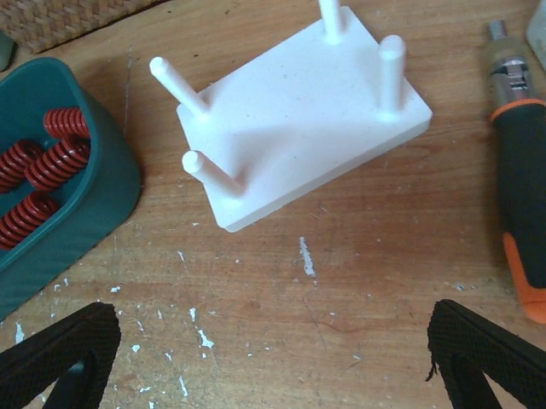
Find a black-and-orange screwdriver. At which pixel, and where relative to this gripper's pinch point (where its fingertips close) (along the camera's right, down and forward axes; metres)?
(520, 204), offset (0.129, -0.032, 0.074)

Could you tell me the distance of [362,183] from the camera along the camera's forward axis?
0.23m

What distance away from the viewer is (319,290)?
0.21 metres

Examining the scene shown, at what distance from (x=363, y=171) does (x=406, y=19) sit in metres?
0.13

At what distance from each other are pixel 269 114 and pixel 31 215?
215 millimetres

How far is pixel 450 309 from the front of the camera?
8.4 centimetres

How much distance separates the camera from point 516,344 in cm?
6.5

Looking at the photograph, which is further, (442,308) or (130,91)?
(130,91)

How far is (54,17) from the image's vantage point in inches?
13.47

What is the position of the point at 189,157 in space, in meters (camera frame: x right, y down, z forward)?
(-0.044, -0.025, 0.182)

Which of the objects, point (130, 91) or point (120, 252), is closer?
point (120, 252)

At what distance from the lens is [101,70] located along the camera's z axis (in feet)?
1.14

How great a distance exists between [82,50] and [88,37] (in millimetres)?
18

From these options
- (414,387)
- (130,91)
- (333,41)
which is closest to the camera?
(414,387)

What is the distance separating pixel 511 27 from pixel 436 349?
0.791ft

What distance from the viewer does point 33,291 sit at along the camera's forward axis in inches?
10.44

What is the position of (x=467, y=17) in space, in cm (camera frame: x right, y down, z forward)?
(14.2, -13.4, 23.7)

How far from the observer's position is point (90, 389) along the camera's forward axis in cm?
8.2
